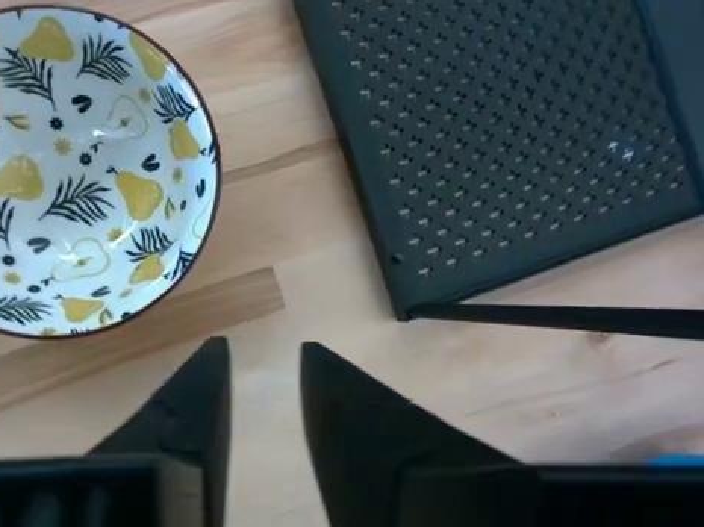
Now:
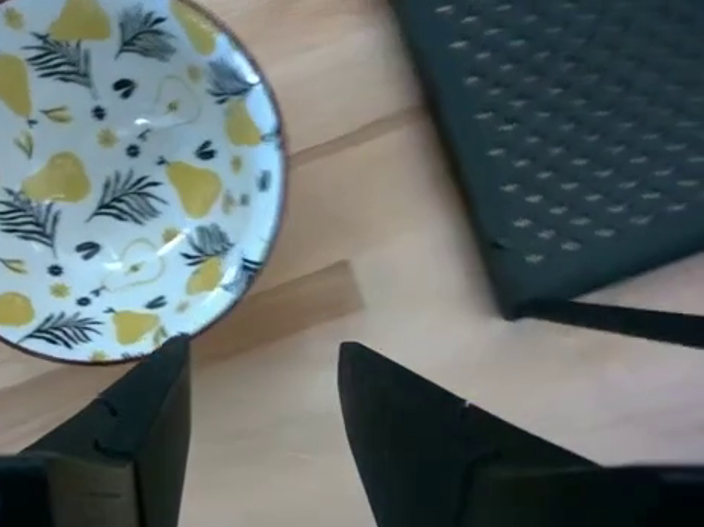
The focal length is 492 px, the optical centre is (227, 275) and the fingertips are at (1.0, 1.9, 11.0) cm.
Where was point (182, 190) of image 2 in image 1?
[128, 195]
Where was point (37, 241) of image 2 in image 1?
out of view
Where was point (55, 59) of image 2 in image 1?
[21, 73]
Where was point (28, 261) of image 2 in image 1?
out of view
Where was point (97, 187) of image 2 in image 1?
[51, 188]
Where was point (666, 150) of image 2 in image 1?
[523, 189]
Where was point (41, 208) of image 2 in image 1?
out of view
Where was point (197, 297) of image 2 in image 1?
[140, 285]
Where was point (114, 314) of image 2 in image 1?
[62, 300]
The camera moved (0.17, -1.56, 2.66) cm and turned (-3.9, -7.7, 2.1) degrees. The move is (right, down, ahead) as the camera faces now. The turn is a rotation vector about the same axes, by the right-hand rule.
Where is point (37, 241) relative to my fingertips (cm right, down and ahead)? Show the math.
Match in image 1: out of view, so can't triangulate
Depth by eye ≈ 18.7 cm
Right of the camera = (x - centre x) · depth / focal length = (37 - 227) · 18.7 / 492 = -7.2 cm
Down from the camera = (y - centre y) · depth / focal length = (241 - 275) · 18.7 / 492 = -1.3 cm
From the fingertips = (right, down, depth) - fingertips = (-7.2, -1.3, 18.7) - (1.0, 1.9, 11.0) = (-8.2, -3.2, 7.7) cm
Between the fingers? no
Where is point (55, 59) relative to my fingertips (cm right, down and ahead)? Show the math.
Match in image 1: (21, 73)
Lens distortion: small
Without the rotation = (21, 73) rotated by (3.9, 7.7, -2.1) degrees = (83, 50)
Parallax in x = 83 - 55 = 28 px
Pixels from centre = 83 - 227 = -144 px
Depth = (focal length · move right - pixels from centre · move ahead) / parallax = (492 · 0.17 - (-144) · 2.66) / 28 = (83.64 - (-383.04)) / 28 = 466.68 / 28 = 16.7 cm
Right of the camera = (x - centre x) · depth / focal length = (55 - 227) · 16.7 / 492 = -5.8 cm
Down from the camera = (y - centre y) · depth / focal length = (59 - 275) · 16.7 / 492 = -7.3 cm
From the fingertips = (right, down, depth) - fingertips = (-5.8, -7.3, 16.7) - (1.0, 1.9, 11.0) = (-6.8, -9.2, 5.7) cm
Between the fingers? no
